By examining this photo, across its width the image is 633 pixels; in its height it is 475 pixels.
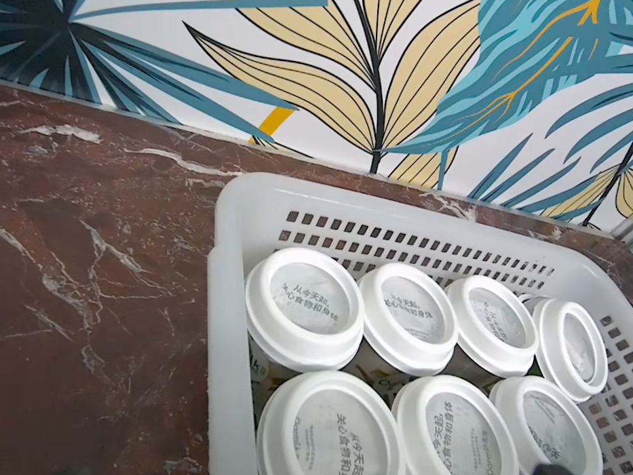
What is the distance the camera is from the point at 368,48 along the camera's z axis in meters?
0.458

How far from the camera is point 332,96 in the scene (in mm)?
486

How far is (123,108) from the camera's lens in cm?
43.9

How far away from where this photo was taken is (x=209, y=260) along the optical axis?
216mm

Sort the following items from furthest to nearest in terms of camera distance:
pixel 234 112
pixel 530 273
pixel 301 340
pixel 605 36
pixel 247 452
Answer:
pixel 605 36, pixel 234 112, pixel 530 273, pixel 301 340, pixel 247 452

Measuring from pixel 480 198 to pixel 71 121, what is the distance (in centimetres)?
53.0

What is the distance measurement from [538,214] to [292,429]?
648 mm

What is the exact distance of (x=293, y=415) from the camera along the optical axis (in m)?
0.208

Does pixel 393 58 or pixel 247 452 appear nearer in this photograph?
pixel 247 452

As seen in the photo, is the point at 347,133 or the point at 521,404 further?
the point at 347,133

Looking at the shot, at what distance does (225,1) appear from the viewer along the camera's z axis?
0.393 m

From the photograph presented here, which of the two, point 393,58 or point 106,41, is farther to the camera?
point 393,58

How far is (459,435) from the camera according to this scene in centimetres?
25.4

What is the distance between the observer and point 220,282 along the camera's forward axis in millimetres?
209

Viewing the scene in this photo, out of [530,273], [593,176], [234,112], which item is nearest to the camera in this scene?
[530,273]

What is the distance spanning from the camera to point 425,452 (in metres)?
0.226

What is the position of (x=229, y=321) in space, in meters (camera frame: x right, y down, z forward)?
(-0.038, 0.034, 0.199)

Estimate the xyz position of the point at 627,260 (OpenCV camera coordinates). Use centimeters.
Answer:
(49.2, 3.3, 73.0)

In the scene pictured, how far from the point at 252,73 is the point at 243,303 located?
29.9cm

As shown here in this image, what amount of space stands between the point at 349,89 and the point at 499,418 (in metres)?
0.339

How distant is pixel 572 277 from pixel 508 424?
0.590ft

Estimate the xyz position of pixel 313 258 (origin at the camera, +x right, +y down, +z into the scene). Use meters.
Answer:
(-0.002, 0.012, 0.274)

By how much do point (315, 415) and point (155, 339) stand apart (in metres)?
0.126
